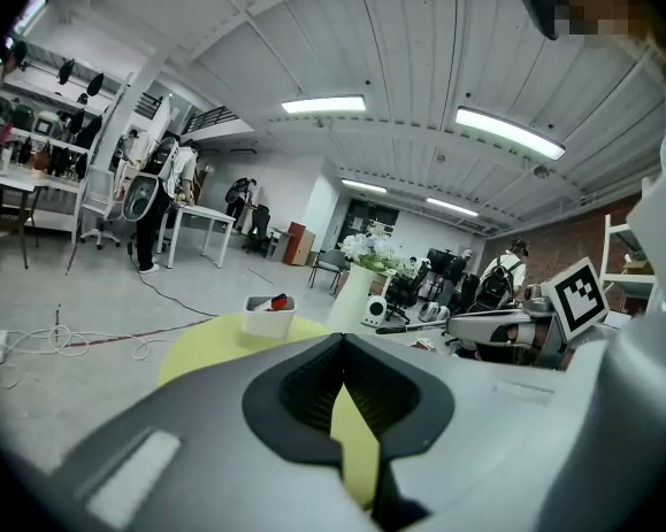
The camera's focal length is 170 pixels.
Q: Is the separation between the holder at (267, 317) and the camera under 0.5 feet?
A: no
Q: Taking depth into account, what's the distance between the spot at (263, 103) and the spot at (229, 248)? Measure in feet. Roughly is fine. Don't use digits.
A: ten feet
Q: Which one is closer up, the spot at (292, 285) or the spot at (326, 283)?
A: the spot at (292, 285)
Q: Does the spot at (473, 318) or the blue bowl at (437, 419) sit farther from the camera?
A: not in the image
